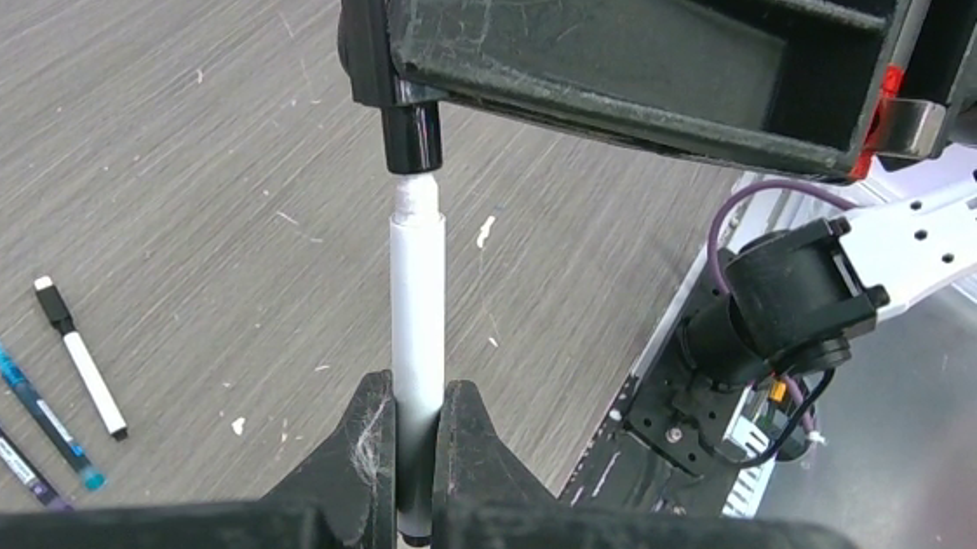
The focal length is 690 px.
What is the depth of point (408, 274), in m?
0.113
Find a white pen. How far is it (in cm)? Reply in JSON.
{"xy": [49, 297], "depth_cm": 40.6}
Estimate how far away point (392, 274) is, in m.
0.115
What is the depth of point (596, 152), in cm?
59.6
